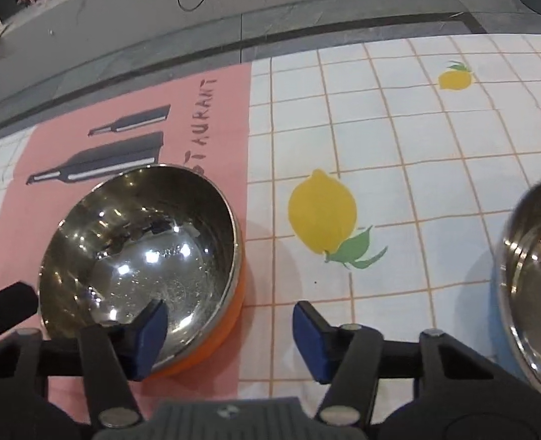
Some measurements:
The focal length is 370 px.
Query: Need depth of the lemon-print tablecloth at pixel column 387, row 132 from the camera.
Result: About 10.8 inches.
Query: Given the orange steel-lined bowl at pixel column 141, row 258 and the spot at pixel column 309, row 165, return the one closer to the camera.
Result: The orange steel-lined bowl at pixel column 141, row 258.
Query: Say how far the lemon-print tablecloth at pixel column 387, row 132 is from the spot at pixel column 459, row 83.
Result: About 3.7 inches.
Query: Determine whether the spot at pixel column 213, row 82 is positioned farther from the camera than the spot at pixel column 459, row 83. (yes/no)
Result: Yes.
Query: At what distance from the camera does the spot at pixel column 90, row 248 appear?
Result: About 8.3 inches.
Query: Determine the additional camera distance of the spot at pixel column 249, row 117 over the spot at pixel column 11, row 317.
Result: About 7.4 inches.
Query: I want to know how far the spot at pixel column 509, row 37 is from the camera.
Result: About 12.1 inches.
